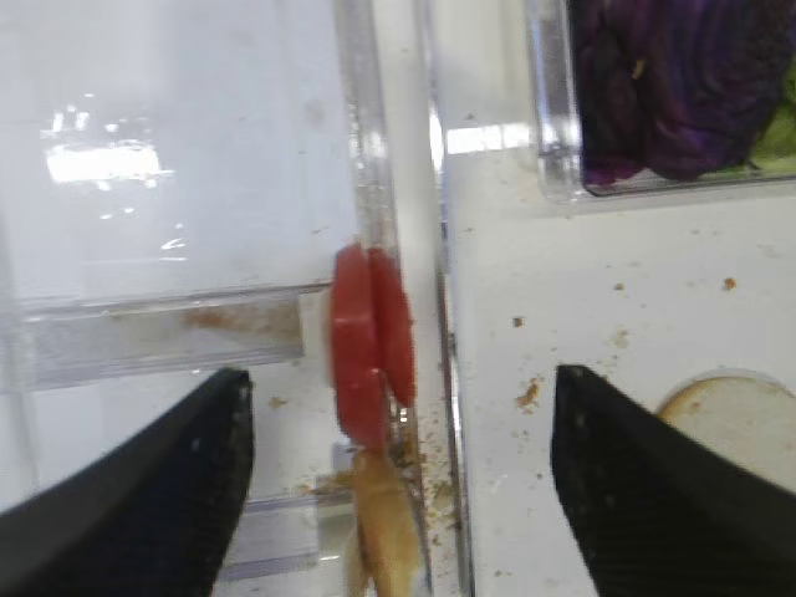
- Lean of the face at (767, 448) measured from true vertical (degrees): 89°
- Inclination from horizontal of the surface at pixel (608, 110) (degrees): 17°
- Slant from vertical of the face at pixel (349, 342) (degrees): 69°
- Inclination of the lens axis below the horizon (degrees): 80°
